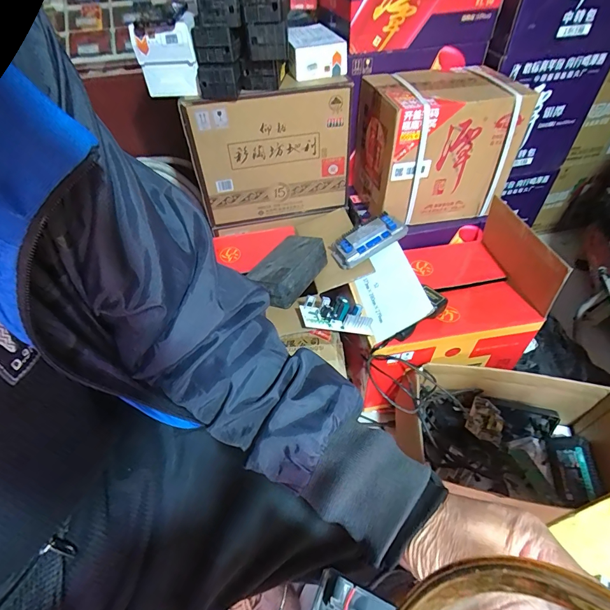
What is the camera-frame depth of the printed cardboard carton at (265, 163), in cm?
90.8
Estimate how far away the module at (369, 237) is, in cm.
86.6
